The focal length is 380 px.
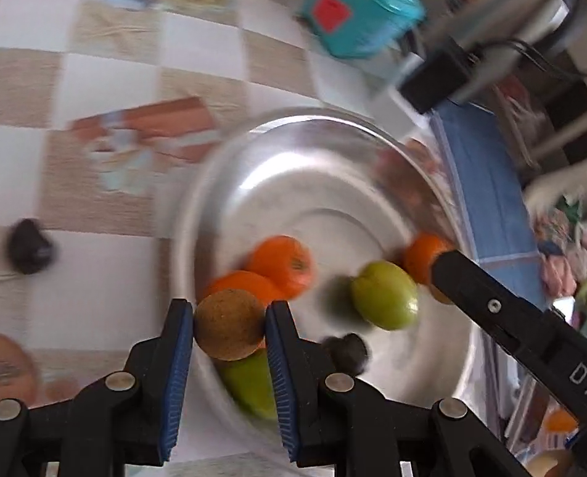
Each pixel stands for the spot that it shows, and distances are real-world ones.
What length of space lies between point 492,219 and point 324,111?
0.270 meters

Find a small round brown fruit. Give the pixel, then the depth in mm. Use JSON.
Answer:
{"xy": [227, 324], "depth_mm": 123}

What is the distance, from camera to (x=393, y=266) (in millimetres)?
236

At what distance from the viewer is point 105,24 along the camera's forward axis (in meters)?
0.213

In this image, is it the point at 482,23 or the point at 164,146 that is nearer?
the point at 164,146

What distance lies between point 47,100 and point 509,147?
0.591 meters

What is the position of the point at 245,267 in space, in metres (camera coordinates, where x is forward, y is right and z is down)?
(0.208, -0.026, 0.016)

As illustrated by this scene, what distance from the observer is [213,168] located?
19.0 centimetres

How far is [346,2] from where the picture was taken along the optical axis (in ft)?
0.940

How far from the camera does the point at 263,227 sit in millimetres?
234

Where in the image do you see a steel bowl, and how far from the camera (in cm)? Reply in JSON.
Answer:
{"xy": [316, 145], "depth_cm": 25.8}

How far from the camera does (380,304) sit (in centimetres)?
22.6

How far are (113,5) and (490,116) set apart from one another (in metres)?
0.523

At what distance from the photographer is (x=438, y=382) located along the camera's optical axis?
251 millimetres

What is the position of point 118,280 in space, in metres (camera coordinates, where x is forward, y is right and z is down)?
(0.178, -0.089, 0.023)

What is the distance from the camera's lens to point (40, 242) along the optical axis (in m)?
0.145

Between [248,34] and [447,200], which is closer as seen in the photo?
[248,34]

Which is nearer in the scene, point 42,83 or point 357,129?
point 42,83

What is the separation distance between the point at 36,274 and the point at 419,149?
0.339 meters
